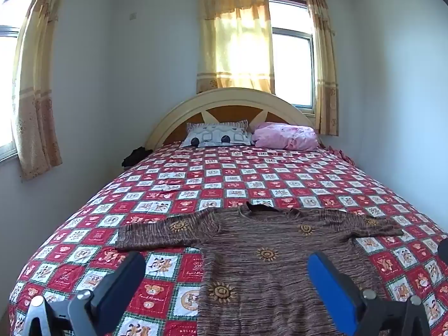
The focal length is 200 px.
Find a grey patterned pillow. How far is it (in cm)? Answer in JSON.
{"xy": [209, 135], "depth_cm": 164.2}
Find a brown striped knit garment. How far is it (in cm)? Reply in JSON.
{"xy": [263, 319], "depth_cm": 28.7}
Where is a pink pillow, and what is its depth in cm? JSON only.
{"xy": [269, 134], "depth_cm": 156.4}
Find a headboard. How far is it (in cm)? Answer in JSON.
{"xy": [225, 104], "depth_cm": 177.3}
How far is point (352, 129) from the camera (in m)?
1.875
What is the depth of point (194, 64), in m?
1.653
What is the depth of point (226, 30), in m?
1.450
